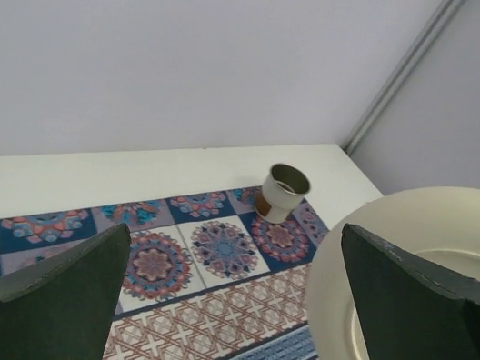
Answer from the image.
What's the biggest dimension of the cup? ~10.5 cm
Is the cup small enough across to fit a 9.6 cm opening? yes
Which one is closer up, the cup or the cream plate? the cream plate
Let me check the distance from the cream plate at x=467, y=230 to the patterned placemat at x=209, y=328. ~33.2 cm
